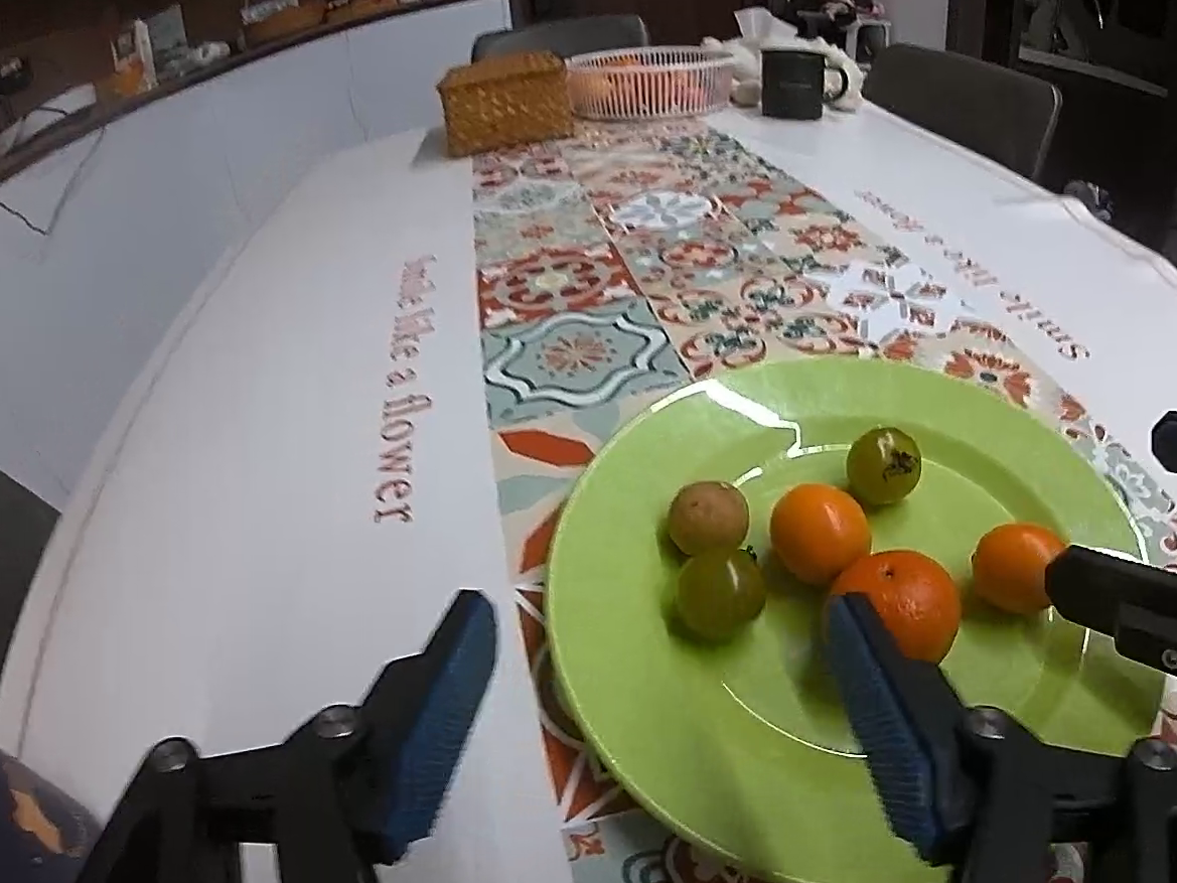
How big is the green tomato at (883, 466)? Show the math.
True size: about 2.8 cm
Endpoints: (874, 429), (893, 503)
Size in the image = sqrt((893 - 874)^2 + (503 - 429)^2) = 76 px
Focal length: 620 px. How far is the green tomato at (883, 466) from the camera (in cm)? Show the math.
Distance from the camera = focal length * true size / size in the image = 620 * 2.8 / 76 = 22.8 cm
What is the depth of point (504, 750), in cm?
16.7
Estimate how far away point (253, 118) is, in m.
1.299
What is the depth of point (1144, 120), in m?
1.701
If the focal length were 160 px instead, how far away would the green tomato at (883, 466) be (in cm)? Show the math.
Distance from the camera = focal length * true size / size in the image = 160 * 2.8 / 76 = 5.9 cm
